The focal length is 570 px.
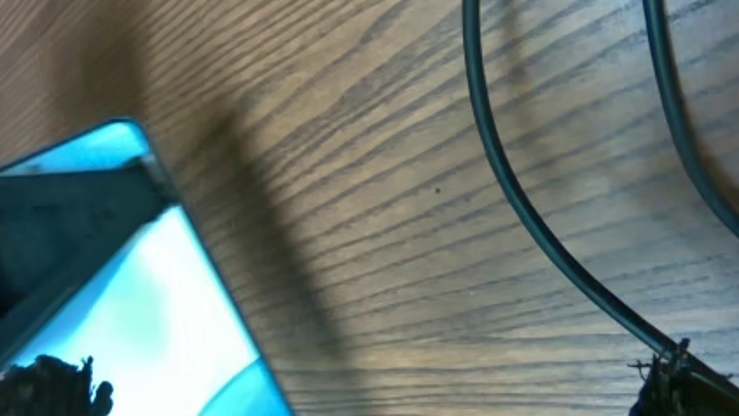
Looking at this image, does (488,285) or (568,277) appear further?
(488,285)

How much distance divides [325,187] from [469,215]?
6.1cm

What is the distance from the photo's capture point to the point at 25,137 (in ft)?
1.12

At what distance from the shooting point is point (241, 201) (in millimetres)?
256

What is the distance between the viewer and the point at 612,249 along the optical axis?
17.4 centimetres

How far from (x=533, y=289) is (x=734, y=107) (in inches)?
3.20

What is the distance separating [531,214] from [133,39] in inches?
7.84

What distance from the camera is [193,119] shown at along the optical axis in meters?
0.26

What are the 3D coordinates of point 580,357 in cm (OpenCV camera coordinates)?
(7.1, 5.0, 19.1)

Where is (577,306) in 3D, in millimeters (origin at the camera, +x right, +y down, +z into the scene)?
(68, 32, 186)

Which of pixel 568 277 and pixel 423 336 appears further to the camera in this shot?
pixel 423 336

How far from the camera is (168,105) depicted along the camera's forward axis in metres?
0.26

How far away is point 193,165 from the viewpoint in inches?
10.46

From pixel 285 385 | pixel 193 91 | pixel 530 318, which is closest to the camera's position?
pixel 530 318

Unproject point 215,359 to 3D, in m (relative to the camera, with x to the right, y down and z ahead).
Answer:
(-0.055, 0.054, 0.205)

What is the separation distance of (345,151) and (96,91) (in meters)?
0.15

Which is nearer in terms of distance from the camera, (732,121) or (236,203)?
(732,121)

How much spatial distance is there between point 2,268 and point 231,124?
10.4cm

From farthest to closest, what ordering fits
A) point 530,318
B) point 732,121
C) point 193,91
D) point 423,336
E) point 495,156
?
1. point 193,91
2. point 423,336
3. point 530,318
4. point 495,156
5. point 732,121

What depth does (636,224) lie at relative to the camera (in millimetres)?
168

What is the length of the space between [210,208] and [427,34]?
14.0 cm

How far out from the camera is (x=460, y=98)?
18.5cm

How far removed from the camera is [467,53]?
0.17 meters
